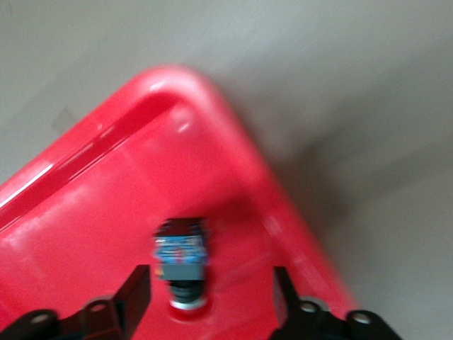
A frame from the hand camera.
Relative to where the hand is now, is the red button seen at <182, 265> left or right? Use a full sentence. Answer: From the hand's current position, the red button seen at <182, 265> is to the left.
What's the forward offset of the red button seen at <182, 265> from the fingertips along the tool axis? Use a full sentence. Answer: The forward offset of the red button seen at <182, 265> from the gripper's fingertips along the gripper's pointing direction is 4.3 centimeters.
